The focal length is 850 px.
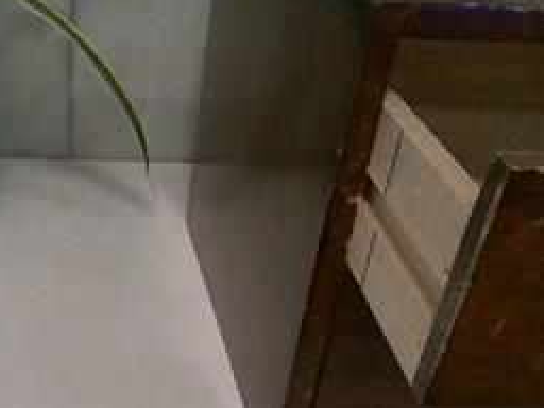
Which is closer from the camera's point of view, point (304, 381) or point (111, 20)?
point (304, 381)

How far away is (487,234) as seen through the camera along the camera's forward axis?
0.739ft

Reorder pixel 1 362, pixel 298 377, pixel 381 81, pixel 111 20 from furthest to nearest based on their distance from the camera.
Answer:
pixel 111 20 → pixel 1 362 → pixel 298 377 → pixel 381 81

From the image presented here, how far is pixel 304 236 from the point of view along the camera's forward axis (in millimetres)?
334

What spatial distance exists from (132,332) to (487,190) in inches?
11.04

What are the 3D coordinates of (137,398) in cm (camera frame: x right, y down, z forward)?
(-6.6, 9.6, 40.9)

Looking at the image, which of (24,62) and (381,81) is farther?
(24,62)

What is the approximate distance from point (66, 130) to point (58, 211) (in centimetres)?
7.5

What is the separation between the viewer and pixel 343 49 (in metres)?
0.31

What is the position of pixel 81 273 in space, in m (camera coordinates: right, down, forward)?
(-0.116, 0.042, 0.512)

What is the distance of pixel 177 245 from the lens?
56.3 centimetres

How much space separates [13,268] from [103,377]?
0.12 meters

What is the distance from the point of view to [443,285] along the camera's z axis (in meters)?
0.24

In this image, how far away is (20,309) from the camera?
0.47 metres

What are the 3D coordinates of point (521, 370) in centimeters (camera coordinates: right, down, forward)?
(6.9, 4.7, 25.0)

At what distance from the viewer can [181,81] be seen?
2.039ft

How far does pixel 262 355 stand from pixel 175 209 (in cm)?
24.7

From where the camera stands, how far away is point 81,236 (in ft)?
1.82

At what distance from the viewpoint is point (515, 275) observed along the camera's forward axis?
0.765ft

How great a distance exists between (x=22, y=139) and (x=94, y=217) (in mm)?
96

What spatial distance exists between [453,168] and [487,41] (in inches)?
2.43

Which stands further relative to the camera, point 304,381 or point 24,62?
point 24,62

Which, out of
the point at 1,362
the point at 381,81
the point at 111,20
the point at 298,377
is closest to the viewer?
the point at 381,81
